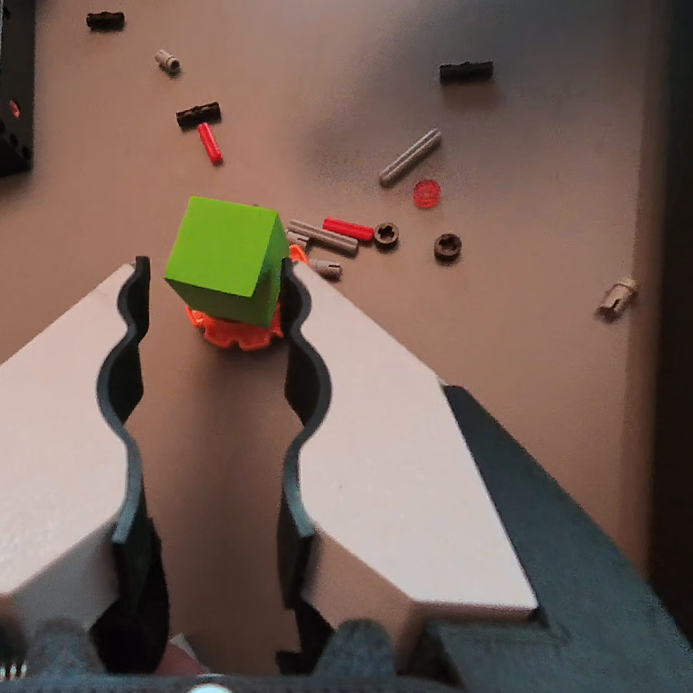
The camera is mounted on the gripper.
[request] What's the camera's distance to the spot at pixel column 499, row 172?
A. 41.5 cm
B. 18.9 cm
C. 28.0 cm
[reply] B
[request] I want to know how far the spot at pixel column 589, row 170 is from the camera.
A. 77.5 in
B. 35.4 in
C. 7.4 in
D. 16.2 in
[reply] C
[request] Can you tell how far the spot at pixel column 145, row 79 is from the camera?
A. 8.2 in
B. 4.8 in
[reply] A
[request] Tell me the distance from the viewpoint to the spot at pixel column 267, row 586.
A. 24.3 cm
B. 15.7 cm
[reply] B
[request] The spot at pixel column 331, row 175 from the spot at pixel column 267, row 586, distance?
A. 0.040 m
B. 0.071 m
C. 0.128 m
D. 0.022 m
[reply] C
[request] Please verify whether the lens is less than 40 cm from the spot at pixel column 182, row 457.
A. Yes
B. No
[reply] A
